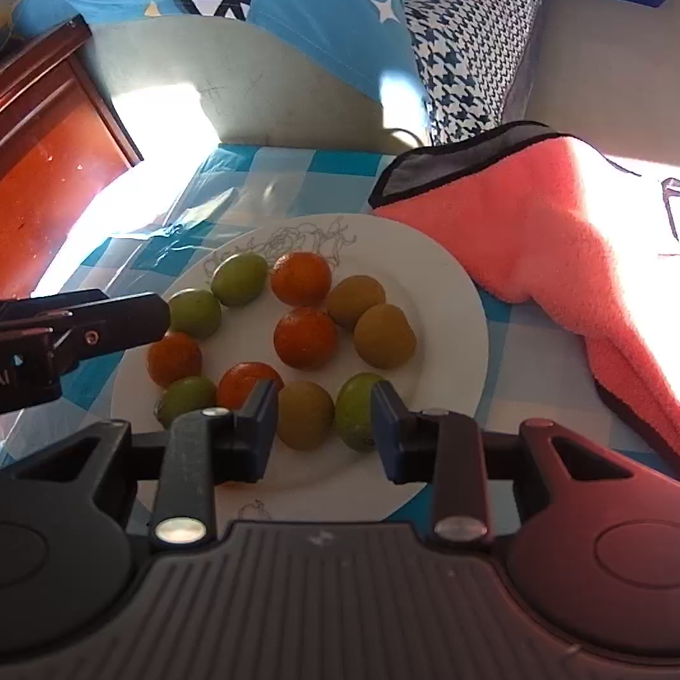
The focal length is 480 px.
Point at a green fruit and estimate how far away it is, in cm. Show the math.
Pixel: (239, 280)
Endpoints: (219, 300), (262, 257)
Apparent size = √((262 − 219)² + (300 − 257)²) = 61 px
Real size ≈ 3.6 cm
Distance from the camera = focal length × real size ÷ apparent size = 480 × 3.6 ÷ 61 = 28.3 cm
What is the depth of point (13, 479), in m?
0.060
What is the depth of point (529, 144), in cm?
25.3
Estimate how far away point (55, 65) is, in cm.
37.5
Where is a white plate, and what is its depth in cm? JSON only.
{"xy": [334, 482], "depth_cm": 18.7}
